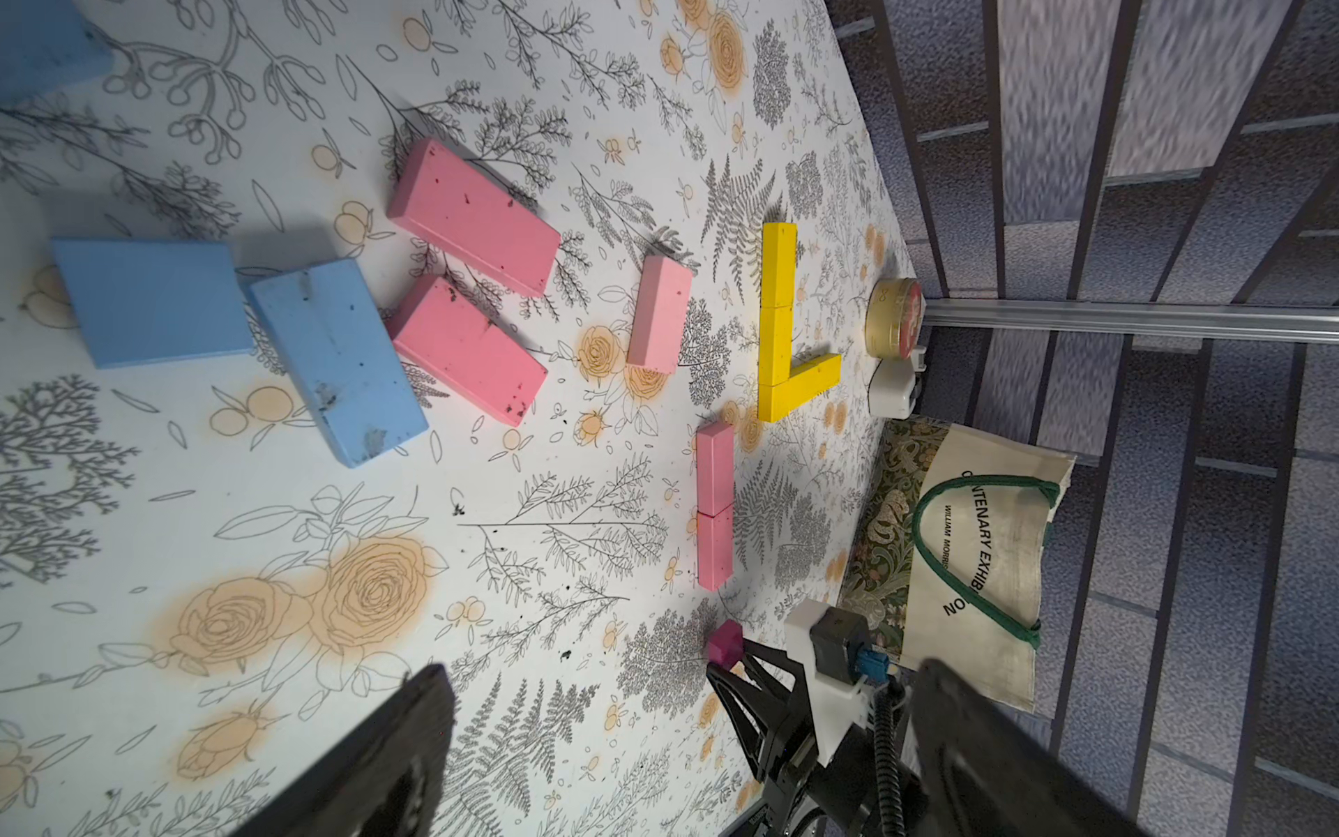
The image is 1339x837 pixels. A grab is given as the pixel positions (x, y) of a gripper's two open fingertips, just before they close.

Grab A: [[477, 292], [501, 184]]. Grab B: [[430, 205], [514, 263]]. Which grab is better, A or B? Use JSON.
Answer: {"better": "A", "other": "too_narrow"}

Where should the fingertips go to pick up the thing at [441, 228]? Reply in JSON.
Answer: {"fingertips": [[363, 142], [557, 287]]}

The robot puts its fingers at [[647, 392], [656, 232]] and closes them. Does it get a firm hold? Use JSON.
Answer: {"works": true}

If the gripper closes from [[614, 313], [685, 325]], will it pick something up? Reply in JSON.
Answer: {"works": true}

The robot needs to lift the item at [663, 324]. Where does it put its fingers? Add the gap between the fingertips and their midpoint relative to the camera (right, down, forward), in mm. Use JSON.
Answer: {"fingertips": [[613, 297], [686, 331]], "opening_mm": 68, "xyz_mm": [-13, -55, 279]}

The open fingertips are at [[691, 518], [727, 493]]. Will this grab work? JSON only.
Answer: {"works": true}

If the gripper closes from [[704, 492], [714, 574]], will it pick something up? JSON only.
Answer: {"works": false, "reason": "finger_hits_object"}

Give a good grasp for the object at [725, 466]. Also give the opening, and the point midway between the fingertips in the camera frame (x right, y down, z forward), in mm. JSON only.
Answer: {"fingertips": [[681, 514], [734, 516]], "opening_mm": 78, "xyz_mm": [27, 72, 364]}

